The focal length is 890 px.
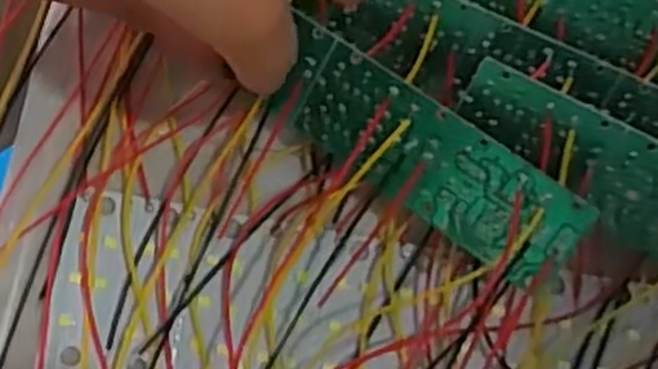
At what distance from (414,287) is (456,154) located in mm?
37

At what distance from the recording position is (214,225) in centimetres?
22.1

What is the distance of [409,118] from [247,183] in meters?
0.044

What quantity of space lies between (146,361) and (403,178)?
75 millimetres

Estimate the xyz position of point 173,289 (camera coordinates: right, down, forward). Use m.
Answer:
(-0.038, 0.026, 0.217)

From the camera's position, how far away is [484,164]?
20.5cm

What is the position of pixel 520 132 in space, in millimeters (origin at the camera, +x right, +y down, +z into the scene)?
(45, -12, 211)

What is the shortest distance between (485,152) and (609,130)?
2.8 centimetres

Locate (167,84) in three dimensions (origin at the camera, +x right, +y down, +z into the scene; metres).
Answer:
(-0.043, -0.026, 0.231)

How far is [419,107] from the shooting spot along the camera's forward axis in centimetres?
20.6

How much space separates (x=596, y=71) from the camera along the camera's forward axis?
0.708ft

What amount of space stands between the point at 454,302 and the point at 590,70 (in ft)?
0.212

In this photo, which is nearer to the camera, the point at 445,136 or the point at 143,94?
the point at 445,136

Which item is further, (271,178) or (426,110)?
(271,178)

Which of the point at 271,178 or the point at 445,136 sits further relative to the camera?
the point at 271,178

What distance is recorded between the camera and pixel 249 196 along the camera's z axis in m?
0.224

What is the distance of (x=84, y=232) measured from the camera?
8.59 inches

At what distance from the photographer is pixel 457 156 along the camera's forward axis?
0.678 ft

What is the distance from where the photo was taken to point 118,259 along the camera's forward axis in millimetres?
218

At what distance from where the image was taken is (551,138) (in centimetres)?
20.9

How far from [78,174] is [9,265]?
1.09 inches
